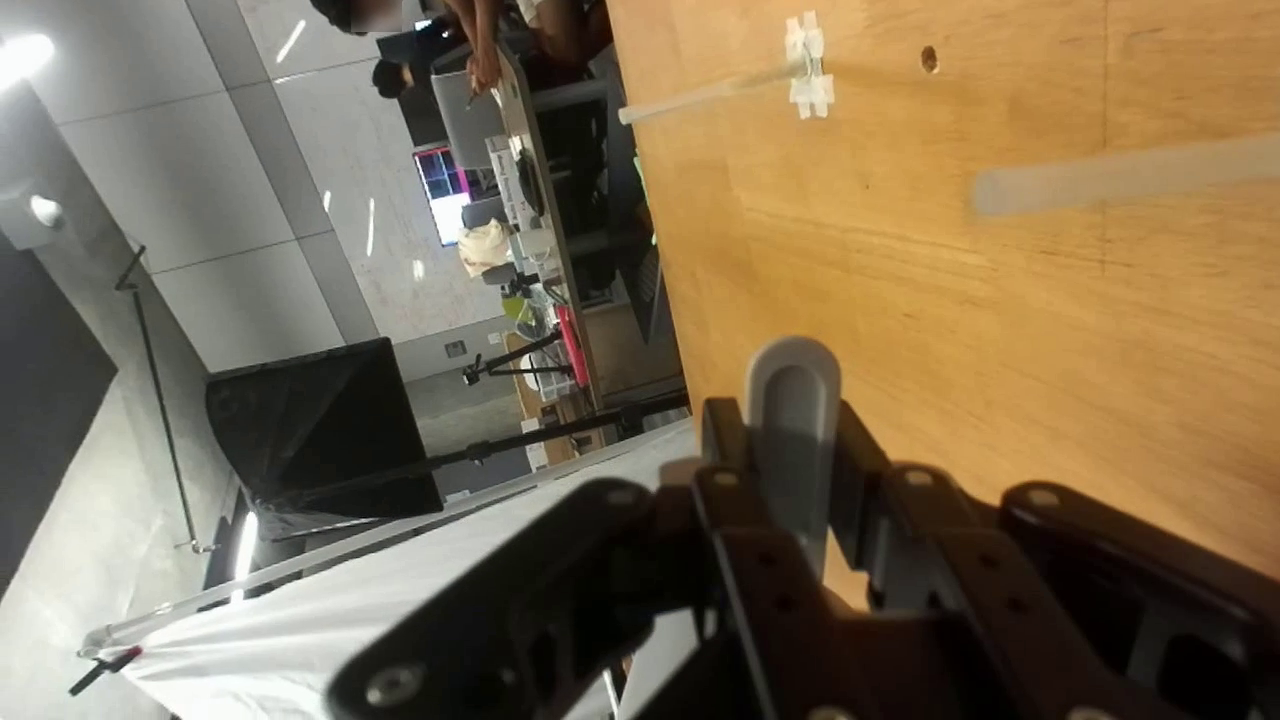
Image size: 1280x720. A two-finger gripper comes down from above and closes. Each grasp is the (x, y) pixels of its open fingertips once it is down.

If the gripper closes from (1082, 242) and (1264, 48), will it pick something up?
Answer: Yes

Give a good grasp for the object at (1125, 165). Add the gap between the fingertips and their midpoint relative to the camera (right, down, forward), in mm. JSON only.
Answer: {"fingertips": [[1083, 111], [1196, 253]], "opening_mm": 31, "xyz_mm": [80, -30, 120]}

